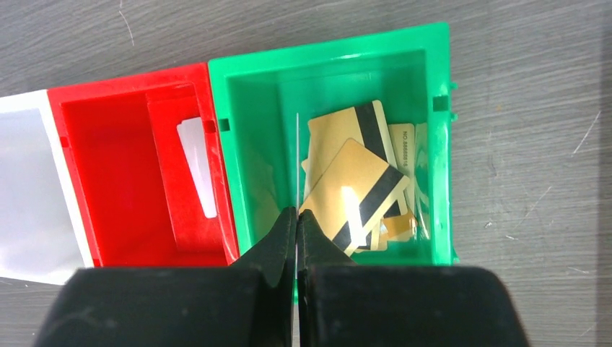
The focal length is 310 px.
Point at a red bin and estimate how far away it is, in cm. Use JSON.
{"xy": [130, 83], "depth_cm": 18.2}
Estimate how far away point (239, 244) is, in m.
0.189
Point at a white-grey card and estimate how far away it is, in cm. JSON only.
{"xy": [196, 166], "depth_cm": 27.0}
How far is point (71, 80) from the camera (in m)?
0.288
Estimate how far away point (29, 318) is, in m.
0.392
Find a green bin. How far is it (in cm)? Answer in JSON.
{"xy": [332, 50], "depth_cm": 14.9}
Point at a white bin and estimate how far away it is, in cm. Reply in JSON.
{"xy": [22, 188], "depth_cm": 28.2}
